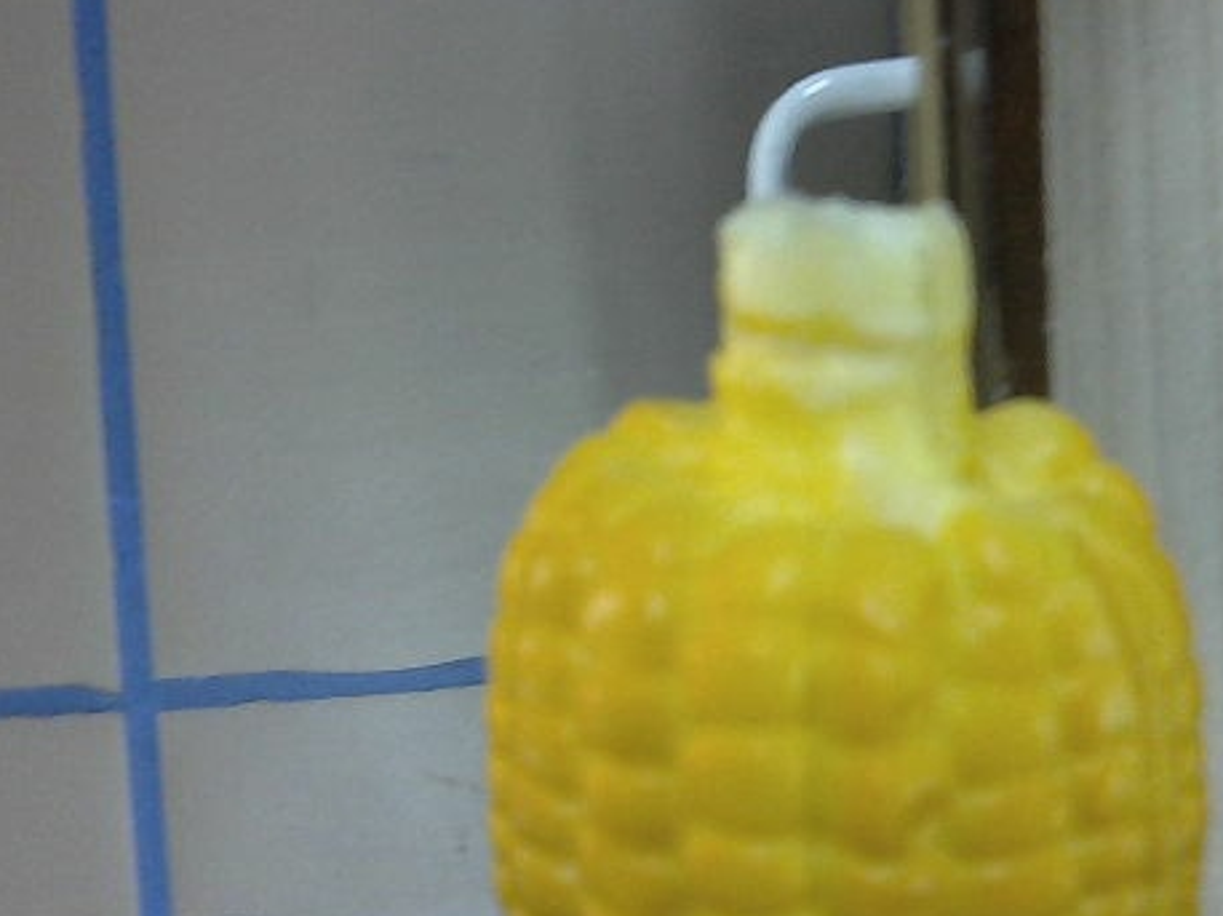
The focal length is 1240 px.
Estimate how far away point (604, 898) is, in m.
0.10
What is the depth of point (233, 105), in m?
0.37
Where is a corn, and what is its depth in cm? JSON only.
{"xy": [845, 695], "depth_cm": 9.1}
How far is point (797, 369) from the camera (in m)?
0.10
